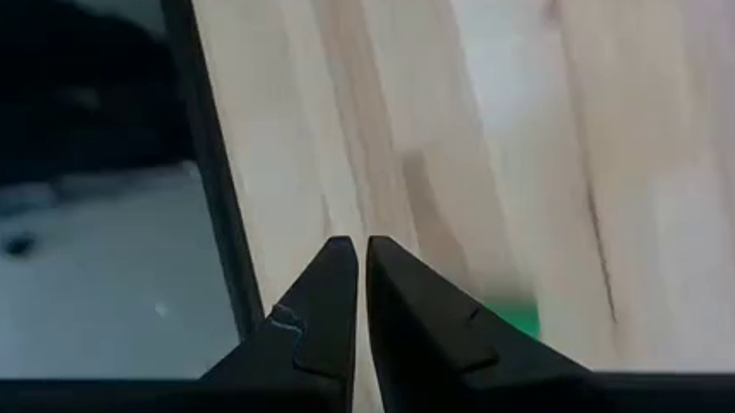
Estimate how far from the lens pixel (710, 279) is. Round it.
~0.26m
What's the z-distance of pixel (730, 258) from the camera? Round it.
~0.25m
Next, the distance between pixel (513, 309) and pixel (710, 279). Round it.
~0.08m
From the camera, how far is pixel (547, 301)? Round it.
~0.28m
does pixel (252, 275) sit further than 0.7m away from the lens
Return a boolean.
False
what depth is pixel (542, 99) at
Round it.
~0.26m
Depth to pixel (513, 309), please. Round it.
~0.28m
